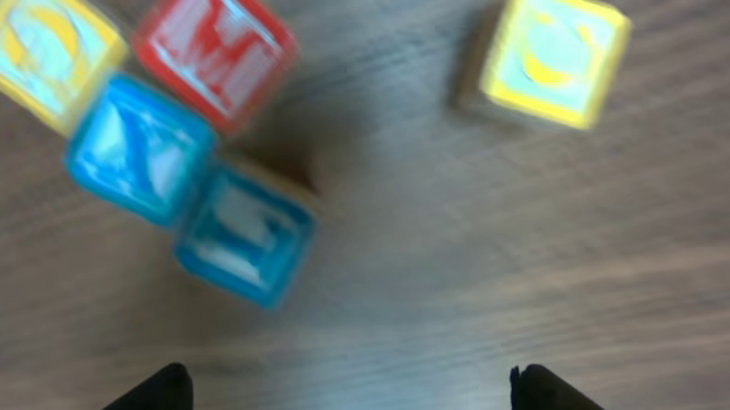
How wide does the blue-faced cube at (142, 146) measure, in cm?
3.2 centimeters
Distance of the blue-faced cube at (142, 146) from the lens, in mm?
113 millimeters
